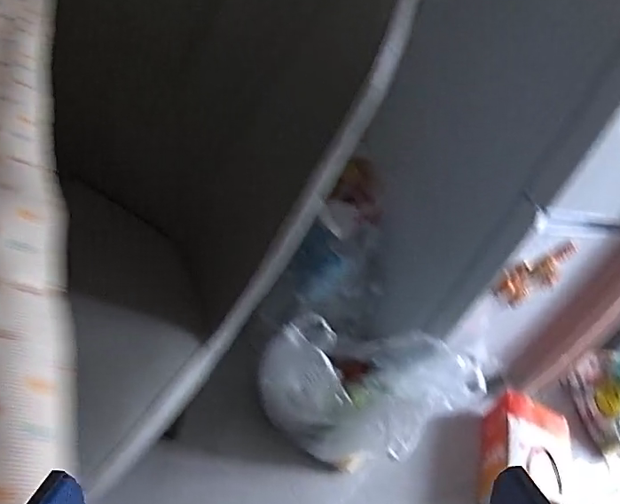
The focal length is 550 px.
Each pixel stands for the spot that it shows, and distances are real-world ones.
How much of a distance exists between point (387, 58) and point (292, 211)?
0.567ft

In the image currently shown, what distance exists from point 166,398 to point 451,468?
2.751ft

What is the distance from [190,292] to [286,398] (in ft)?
1.280

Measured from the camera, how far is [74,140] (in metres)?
0.664

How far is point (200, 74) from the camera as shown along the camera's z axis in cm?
61.0

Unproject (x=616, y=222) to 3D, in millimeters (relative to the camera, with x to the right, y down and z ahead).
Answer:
(623, -78, 987)

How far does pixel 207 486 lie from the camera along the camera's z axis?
2.937 feet

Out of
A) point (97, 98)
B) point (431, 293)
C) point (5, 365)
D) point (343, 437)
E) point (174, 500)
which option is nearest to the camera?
point (5, 365)

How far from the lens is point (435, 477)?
1.096 m

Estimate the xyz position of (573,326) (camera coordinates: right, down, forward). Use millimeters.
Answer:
(643, 165, 1211)

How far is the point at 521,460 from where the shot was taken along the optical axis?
1.065 meters

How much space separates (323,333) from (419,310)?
0.265 m

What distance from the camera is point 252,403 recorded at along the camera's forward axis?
106.3 centimetres

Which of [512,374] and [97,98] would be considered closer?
[97,98]

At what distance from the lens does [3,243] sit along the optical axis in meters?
0.203

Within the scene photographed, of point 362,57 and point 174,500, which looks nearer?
point 362,57

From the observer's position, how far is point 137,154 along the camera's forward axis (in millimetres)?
668

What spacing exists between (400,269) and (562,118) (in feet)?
1.552

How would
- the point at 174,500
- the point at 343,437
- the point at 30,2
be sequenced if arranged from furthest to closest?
the point at 343,437 > the point at 174,500 > the point at 30,2

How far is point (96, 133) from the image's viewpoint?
25.98 inches

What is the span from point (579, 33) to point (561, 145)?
189mm

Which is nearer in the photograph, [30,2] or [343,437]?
[30,2]

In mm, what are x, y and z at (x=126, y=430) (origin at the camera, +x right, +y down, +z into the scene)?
(-173, 165, 472)
